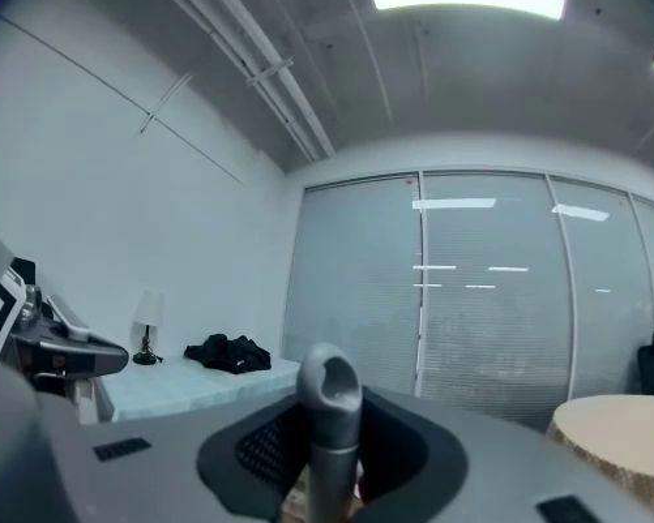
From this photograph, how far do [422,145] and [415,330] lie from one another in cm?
163.9

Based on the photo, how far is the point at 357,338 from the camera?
1.322 m

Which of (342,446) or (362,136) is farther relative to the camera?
(362,136)

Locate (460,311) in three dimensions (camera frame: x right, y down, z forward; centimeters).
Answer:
(87.0, 30.8, 110.2)

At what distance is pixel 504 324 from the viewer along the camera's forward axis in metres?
0.953

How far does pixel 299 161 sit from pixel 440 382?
2.469 metres

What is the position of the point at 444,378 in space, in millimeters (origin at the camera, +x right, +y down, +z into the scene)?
(749, 736, 998)

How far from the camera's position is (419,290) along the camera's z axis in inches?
49.68

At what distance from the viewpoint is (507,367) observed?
85.5 cm

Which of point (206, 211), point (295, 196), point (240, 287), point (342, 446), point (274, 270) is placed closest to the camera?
point (342, 446)

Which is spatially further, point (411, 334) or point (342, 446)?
point (411, 334)

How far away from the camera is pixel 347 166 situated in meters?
1.855

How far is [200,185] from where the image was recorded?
124.4 cm

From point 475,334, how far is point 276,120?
9.056 feet

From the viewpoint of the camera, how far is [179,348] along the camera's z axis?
102.0cm

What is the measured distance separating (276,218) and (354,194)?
0.811 metres

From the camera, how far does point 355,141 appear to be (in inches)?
76.22
